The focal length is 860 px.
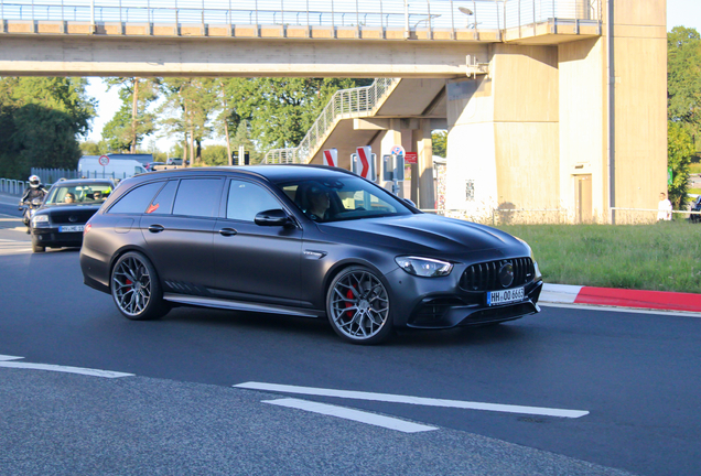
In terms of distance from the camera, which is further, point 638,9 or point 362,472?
point 638,9

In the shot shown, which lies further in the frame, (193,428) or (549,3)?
(549,3)

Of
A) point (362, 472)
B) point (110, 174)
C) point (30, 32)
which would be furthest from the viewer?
point (110, 174)

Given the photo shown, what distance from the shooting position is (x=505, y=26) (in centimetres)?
3278

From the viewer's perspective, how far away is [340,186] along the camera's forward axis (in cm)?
858

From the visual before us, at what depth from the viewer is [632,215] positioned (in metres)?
28.5

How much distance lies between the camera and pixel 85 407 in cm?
548

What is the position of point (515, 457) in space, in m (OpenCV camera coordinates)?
(0.82, 1.10, 4.27)

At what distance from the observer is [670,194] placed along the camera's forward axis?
69.4 m

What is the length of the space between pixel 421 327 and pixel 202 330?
2.58m

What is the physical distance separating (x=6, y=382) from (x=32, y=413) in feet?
3.46

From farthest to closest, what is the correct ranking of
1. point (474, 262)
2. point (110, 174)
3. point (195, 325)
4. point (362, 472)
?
point (110, 174)
point (195, 325)
point (474, 262)
point (362, 472)

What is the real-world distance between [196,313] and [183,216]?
1414mm

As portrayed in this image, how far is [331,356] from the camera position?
7.05 meters

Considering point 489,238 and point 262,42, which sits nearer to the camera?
point 489,238

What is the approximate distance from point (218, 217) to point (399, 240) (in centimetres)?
222

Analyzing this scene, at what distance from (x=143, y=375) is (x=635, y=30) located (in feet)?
94.5

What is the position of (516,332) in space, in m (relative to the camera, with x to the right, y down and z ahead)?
(1.56, 0.88, 8.04)

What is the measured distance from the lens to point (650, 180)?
1227 inches

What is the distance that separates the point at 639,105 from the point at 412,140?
1987cm

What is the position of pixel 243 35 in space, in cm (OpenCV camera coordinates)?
(-395, -744, 3148)

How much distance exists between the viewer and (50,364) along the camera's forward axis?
7008 mm

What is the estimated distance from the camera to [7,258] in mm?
18078
